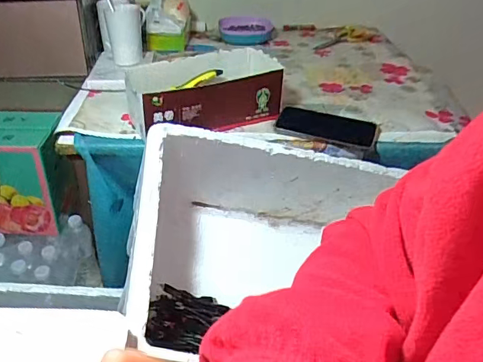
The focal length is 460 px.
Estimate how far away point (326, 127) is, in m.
0.784
